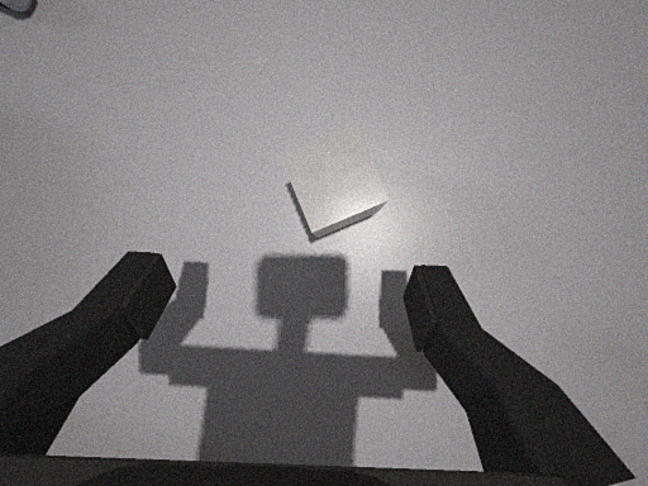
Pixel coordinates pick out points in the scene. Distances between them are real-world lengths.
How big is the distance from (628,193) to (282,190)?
0.16m

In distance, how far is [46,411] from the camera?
62 mm

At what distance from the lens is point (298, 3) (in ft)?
0.45

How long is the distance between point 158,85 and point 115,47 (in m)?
0.03

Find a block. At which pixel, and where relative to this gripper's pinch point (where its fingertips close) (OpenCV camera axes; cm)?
[336, 181], offset (1.6, -3.4, 0.7)

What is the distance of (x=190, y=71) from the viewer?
13.8cm

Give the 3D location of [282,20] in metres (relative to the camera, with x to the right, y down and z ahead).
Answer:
(-0.020, -0.110, 0.137)

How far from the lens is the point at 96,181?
0.453 ft

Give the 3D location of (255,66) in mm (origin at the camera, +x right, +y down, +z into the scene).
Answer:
(-34, -87, 137)

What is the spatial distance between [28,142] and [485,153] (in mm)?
226

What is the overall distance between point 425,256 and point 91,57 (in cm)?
19.4

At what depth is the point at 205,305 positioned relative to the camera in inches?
5.23

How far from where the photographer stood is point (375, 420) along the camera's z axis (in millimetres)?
127

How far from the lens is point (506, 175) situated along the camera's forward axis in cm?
12.9

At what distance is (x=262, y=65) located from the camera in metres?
0.14
